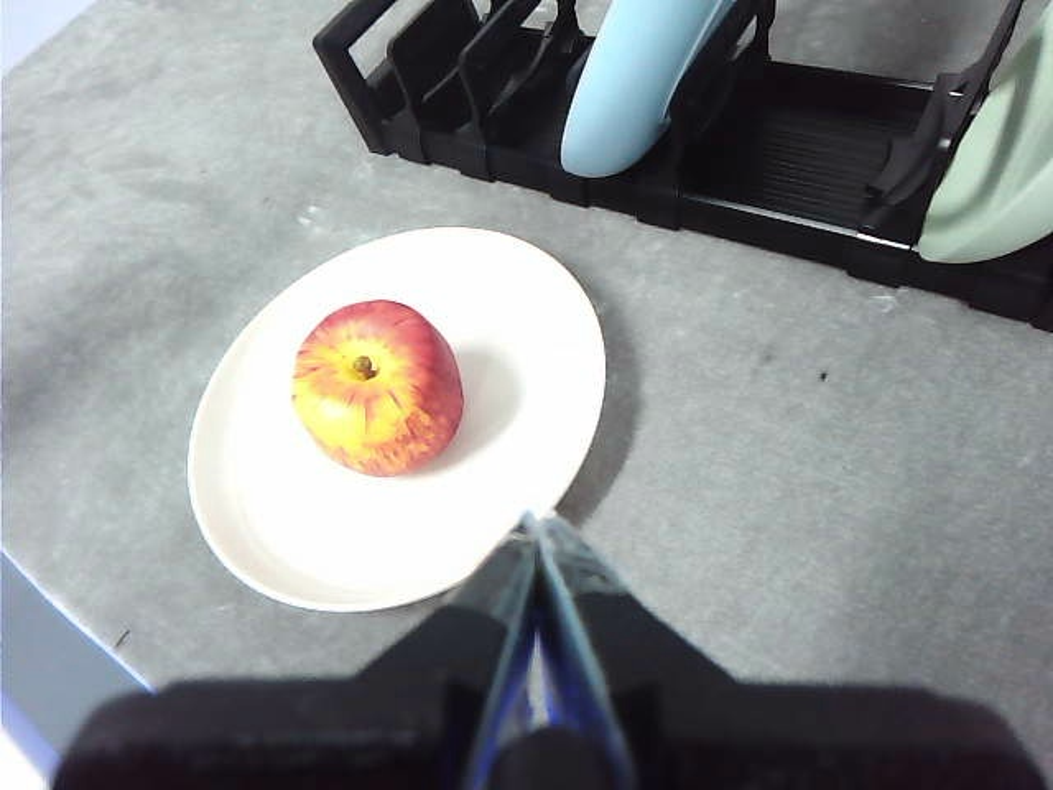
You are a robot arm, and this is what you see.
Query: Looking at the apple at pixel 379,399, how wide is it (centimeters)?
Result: 7.2cm
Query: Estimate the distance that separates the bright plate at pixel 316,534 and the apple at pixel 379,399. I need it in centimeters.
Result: 8.1cm
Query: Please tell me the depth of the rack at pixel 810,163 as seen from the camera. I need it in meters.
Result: 0.377m
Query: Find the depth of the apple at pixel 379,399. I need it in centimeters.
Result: 28.8cm
